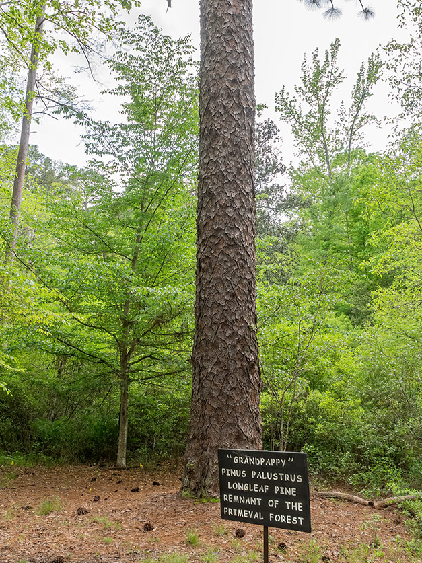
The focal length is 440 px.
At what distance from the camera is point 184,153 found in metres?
7.14

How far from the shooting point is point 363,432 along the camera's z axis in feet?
23.9

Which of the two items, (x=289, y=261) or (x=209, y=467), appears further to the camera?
(x=289, y=261)

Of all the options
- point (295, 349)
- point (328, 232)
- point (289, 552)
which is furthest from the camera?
point (328, 232)

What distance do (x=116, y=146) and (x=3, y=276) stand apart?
3.23m

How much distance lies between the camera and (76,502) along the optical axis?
219 inches

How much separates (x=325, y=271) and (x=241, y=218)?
155 cm

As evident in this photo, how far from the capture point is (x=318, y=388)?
28.4 ft

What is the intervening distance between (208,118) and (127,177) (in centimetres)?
270

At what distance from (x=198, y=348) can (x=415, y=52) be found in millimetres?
8396

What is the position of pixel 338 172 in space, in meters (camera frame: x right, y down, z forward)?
(5.86, -5.00, 19.71)

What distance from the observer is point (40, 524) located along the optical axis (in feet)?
14.8

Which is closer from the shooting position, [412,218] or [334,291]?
[334,291]

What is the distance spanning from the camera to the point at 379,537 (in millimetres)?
4130

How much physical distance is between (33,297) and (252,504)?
368cm

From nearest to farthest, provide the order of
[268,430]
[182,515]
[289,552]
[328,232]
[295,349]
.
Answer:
[289,552], [182,515], [295,349], [268,430], [328,232]

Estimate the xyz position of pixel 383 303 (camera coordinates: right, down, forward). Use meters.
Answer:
(3.80, 0.49, 9.52)

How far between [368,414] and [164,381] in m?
3.60

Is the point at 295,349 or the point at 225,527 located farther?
the point at 295,349

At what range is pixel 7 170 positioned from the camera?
398 inches

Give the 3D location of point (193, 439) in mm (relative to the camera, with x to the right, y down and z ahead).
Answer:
(-178, 1626, 4514)

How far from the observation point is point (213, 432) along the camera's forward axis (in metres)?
4.35

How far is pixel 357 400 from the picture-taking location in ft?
25.5
